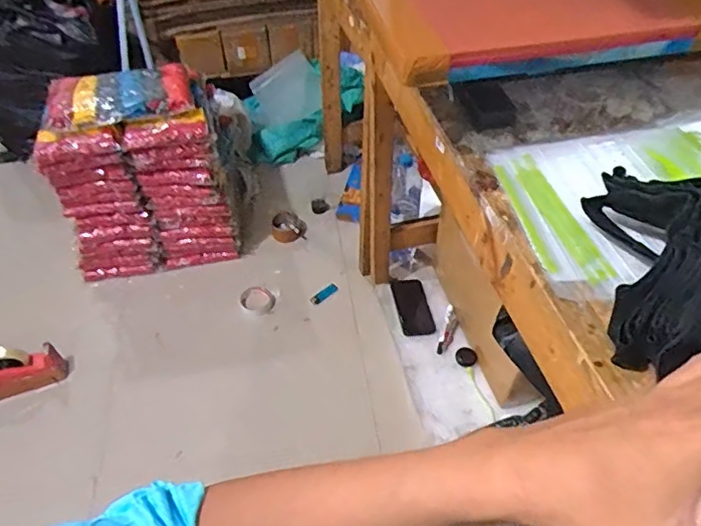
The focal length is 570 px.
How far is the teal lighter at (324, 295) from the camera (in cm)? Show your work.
Opposite edges: (311, 303), (336, 285)
True size ≈ 8.3 cm
Size in pixels = √((336 − 311)² + (303 − 285)²) = 31 px
Depth = focal length × true size ÷ size in pixels = 570 × 8.3 ÷ 31 = 152.6 cm
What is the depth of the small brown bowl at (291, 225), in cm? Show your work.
Opposite edges: (271, 227), (307, 227)
True size ≈ 10.6 cm
Size in pixels = 307 − 271 = 36 px
Depth = focal length × true size ÷ size in pixels = 570 × 10.6 ÷ 36 = 167.8 cm
